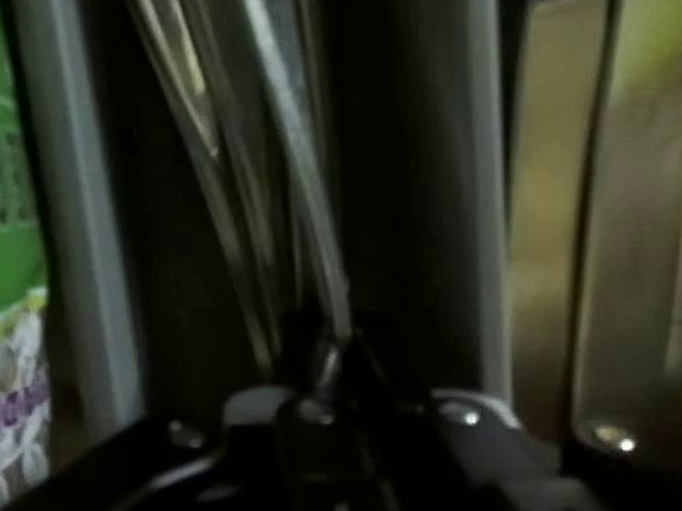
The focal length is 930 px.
1. hey which is further back, the spot at x=529, y=472 or the thin metal utensil at x=277, y=63
a. the spot at x=529, y=472
b. the thin metal utensil at x=277, y=63
b. the thin metal utensil at x=277, y=63
2. Can you tell how far the spot at x=670, y=14 is from the camera?
a. 17.9 centimeters
b. 9.1 centimeters
a. 17.9 centimeters
3. Say whether the spot at x=13, y=332 is located less than 6 centimeters from the camera that shot this.
a. Yes
b. No
b. No
4. Guess how far the spot at x=627, y=172 is from the lens.
a. 83.9 centimeters
b. 18.5 centimeters
c. 178.6 centimeters
d. 39.4 centimeters
b. 18.5 centimeters
5. From where this photo was taken, how far away is the spot at x=323, y=95?
a. 8.8 centimeters
b. 17.3 centimeters
c. 2.2 centimeters
d. 4.4 centimeters
b. 17.3 centimeters
